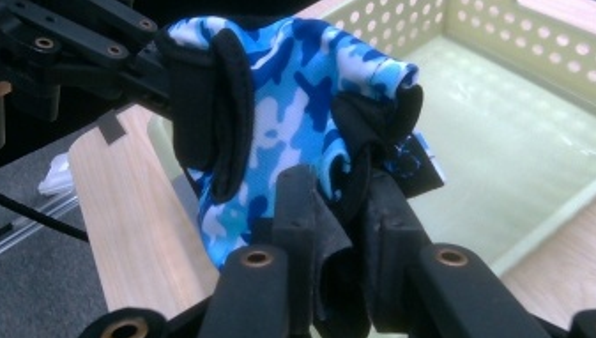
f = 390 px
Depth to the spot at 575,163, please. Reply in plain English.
The spot at 575,163 lies at roughly 26.2 centimeters from the camera.
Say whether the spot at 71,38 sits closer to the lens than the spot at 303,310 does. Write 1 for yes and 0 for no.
0
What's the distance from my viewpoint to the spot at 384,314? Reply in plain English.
From the viewpoint of this photo, the spot at 384,314 is 7.5 centimeters away.
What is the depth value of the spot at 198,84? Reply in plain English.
The image puts the spot at 198,84 at a depth of 13.1 centimeters.
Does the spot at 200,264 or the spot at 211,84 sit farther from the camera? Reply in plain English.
In this photo, of the spot at 200,264 and the spot at 211,84, the more distant one is the spot at 200,264.
